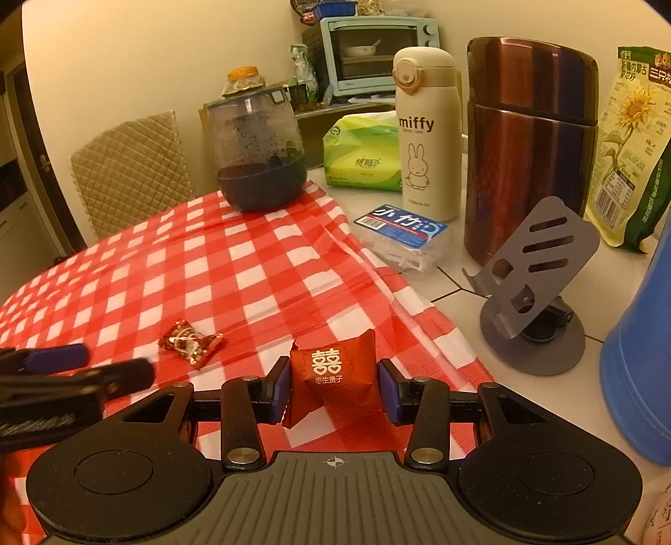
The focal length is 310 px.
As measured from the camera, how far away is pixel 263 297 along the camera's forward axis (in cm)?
26.5

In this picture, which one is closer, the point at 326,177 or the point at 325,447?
the point at 325,447

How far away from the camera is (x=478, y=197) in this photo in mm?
244

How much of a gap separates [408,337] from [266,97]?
1.051 ft

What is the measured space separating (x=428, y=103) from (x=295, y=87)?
2.791ft

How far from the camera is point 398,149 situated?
0.37 meters

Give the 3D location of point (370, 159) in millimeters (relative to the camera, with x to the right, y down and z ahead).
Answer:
(48, -176, 397)

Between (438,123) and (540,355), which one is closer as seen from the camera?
(540,355)

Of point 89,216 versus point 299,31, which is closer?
point 89,216

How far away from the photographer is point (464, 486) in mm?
46

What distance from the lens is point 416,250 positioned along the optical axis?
0.810 feet

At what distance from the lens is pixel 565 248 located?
14.2 centimetres

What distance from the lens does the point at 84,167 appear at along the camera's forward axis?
0.77 metres

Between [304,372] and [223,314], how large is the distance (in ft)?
0.49

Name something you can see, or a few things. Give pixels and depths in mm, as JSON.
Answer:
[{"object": "red pillow-shaped snack packet", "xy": [334, 375], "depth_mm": 130}]

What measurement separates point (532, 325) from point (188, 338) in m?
0.26

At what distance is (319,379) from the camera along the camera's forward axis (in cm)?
12.9

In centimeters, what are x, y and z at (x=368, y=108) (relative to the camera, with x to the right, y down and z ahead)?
(11.5, -61.1, 92.7)
